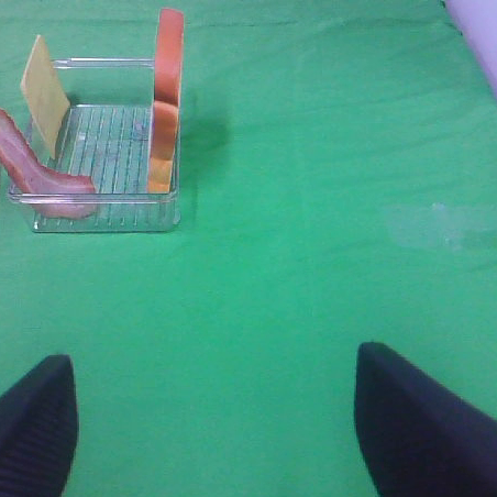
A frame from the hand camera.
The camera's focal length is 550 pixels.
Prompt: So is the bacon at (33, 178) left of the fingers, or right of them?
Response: left

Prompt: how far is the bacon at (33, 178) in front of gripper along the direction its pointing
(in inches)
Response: 13.3 inches

